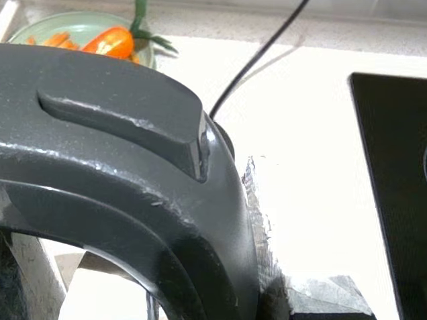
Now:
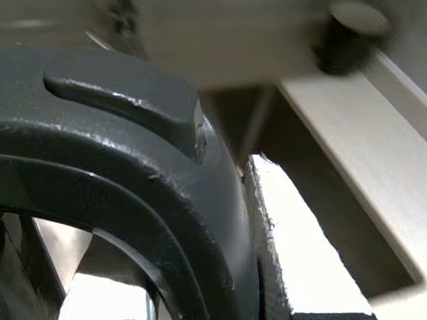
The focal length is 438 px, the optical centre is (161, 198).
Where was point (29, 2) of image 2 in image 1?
out of view
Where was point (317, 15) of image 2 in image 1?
out of view
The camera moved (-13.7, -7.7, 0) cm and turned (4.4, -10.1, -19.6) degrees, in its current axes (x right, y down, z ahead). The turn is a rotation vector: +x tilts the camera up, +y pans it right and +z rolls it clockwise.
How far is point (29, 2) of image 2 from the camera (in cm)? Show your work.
Same point in image 1: out of view, so can't triangulate
Estimated depth ≈ 58.5 cm
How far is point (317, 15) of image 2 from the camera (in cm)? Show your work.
Same point in image 1: out of view, so can't triangulate
Estimated depth ≈ 76.5 cm
